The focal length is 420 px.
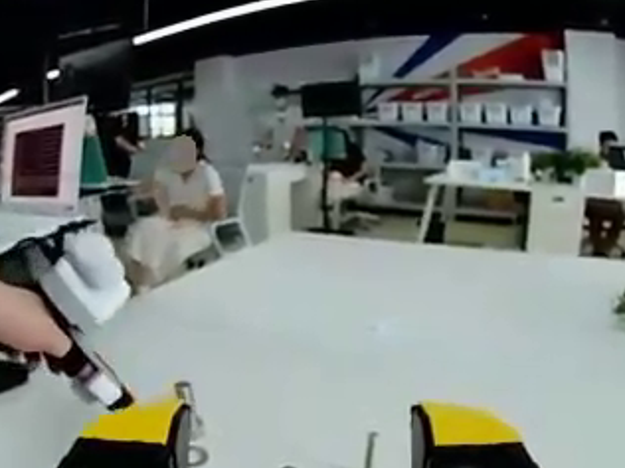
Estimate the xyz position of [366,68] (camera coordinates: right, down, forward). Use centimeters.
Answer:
(76.3, -225.5, 537.4)

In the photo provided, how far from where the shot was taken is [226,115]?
586.1 cm

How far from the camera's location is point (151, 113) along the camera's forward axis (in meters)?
5.749

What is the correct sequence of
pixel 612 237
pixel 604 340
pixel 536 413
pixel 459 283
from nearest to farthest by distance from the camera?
1. pixel 536 413
2. pixel 604 340
3. pixel 459 283
4. pixel 612 237

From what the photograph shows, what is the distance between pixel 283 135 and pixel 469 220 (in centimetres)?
245.9

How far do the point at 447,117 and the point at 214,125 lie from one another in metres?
3.304

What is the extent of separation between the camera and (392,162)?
5.415 metres

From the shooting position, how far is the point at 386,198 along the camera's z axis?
5228 millimetres

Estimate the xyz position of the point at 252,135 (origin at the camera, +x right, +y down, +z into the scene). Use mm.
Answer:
(-845, -1402, 5790)

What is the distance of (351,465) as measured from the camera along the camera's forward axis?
1.228 ft

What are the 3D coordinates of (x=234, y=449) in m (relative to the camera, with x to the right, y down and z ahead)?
(-0.080, 0.229, 0.397)

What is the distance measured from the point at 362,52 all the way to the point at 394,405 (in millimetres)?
5626

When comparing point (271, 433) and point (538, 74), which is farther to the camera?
point (538, 74)

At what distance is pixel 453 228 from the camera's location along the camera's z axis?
4.453m

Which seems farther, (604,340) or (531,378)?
(604,340)

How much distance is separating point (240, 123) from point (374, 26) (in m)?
2.365

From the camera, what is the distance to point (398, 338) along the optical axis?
64.3 centimetres

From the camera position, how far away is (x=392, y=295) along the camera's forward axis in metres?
0.820

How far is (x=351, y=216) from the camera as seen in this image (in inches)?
184.33

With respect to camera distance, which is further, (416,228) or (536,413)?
(416,228)

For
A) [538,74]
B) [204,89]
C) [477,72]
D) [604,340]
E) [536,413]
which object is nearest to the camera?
[536,413]

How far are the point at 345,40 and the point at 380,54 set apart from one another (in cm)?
55.2

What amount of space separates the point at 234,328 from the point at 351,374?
0.757ft
